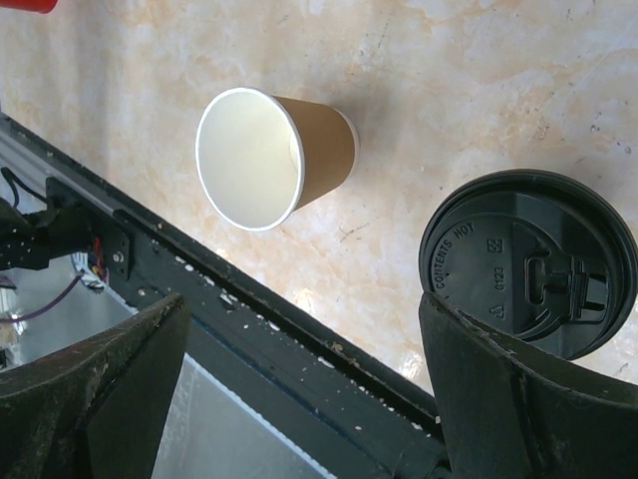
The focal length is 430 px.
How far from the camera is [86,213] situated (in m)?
0.558

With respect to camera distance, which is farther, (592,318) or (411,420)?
(411,420)

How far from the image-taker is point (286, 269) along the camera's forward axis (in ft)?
1.300

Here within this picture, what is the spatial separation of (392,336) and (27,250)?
0.421m

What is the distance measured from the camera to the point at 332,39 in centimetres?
31.1

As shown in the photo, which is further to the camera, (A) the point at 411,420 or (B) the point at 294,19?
(A) the point at 411,420

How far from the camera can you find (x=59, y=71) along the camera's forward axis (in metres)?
0.530

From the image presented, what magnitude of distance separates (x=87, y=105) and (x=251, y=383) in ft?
1.252

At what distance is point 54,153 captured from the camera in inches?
23.51

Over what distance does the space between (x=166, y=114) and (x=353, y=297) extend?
264 mm

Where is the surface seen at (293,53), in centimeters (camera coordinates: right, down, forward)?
(-2.0, -14.4, 33.3)

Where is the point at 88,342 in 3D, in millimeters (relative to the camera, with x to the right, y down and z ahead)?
(-53, 24, 98)

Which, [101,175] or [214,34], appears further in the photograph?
[101,175]

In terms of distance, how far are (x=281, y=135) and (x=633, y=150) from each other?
9.07 inches

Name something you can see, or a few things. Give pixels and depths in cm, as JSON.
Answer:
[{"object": "lidded cup", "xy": [530, 260], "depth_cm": 17.9}, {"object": "open cup", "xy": [272, 159], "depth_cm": 33.2}]

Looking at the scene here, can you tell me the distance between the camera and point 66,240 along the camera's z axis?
531mm

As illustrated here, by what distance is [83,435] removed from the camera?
3.12 inches

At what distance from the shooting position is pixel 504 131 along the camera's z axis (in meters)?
0.263
